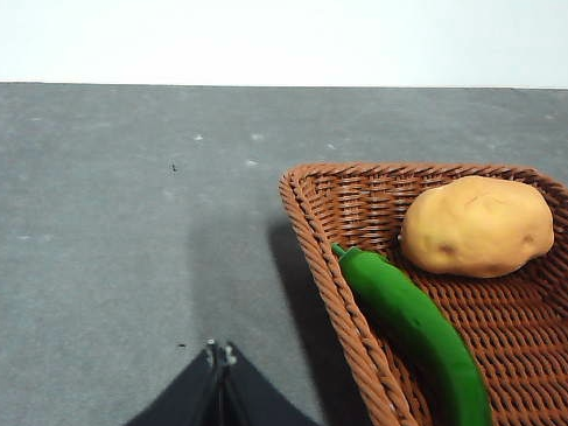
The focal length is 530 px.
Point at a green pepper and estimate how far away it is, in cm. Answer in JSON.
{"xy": [416, 340], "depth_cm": 26.6}
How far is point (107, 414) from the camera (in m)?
0.257
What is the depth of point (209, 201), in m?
0.451
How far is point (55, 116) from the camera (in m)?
0.609
